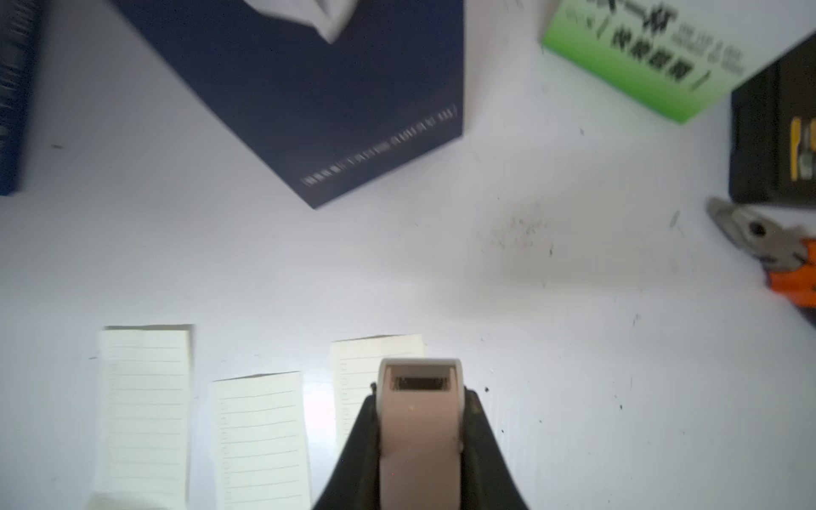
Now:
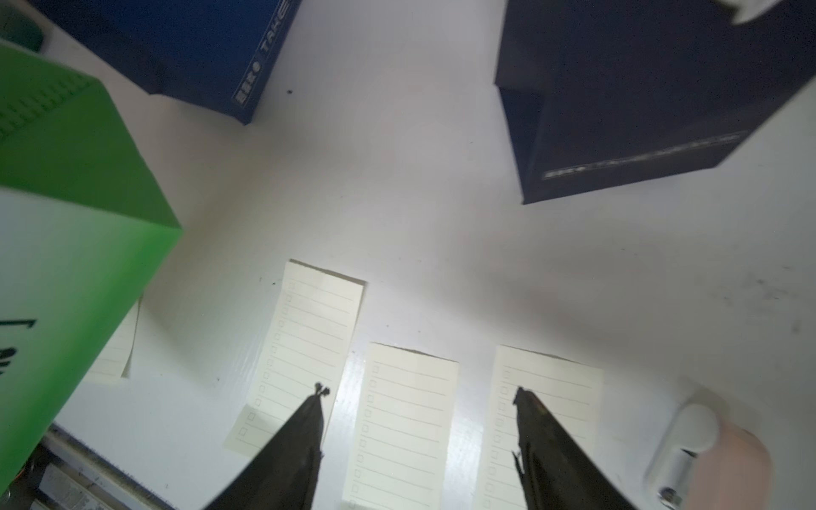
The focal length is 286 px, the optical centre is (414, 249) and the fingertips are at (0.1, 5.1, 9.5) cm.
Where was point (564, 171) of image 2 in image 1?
[321, 174]
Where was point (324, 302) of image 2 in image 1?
[152, 359]
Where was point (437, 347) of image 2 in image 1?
[277, 363]
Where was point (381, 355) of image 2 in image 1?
[224, 391]
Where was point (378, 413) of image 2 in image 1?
[236, 446]
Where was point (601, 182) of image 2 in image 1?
[370, 174]
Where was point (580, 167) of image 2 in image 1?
[333, 167]
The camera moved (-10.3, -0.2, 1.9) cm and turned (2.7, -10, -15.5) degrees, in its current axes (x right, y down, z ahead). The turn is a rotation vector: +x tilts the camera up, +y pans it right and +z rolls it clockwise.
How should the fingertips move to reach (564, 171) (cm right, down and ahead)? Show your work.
Same point in image 1: (321, 174)
Lens distortion: small
Without the rotation = (321, 174) rotated by (-2.7, 10, 15.5) degrees = (394, 176)
Shift in x = 394 - 564 = -170 px
Pixels from centre = 394 - 414 = -20 px
Depth = (focal length * move right - pixels from centre * move ahead) / shift = (286 * (-10.3) - (-20) * 1.9) / (-170) = (-2945.8 - (-38)) / (-170) = -2907.8 / (-170) = 17.1 cm
Right of the camera: about 8.9 cm
Down from the camera: about -4.3 cm
From the fingertips = (right, down, depth) - fingertips = (8.9, -4.3, 17.1) - (0.1, 5.1, 9.5) = (8.8, -9.4, 7.6) cm
Would the fingertips close on that exact spot? no
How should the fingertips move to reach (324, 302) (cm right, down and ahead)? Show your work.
Same point in image 1: (152, 359)
Lens distortion: small
Without the rotation = (152, 359) rotated by (-2.7, 10, 15.5) degrees = (211, 299)
Shift in x = 211 - 324 = -113 px
Pixels from centre = 211 - 414 = -203 px
Depth = (focal length * move right - pixels from centre * move ahead) / shift = (286 * (-10.3) - (-203) * 1.9) / (-113) = (-2945.8 - (-385.7)) / (-113) = -2560.1 / (-113) = 22.7 cm
Right of the camera: about -7.2 cm
Down from the camera: about 3.9 cm
From the fingertips = (right, down, depth) - fingertips = (-7.2, 3.9, 22.7) - (0.1, 5.1, 9.5) = (-7.3, -1.2, 13.2) cm
Would the fingertips close on that exact spot? no
